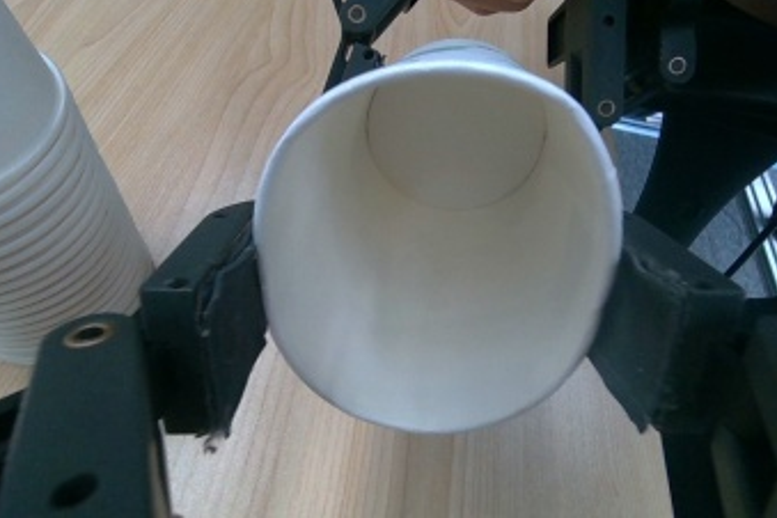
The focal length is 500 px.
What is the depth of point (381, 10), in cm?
14.3
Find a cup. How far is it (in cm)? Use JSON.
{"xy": [436, 244], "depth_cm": 13.8}
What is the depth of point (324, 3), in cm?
35.7
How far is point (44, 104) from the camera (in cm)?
13.5
